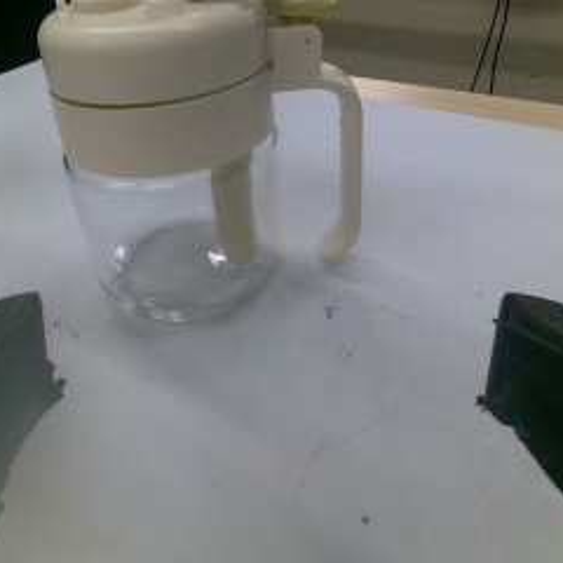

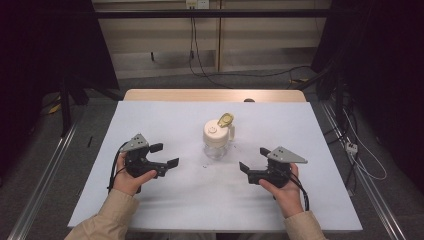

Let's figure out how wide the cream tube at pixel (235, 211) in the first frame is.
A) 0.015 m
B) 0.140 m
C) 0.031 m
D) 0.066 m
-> A)
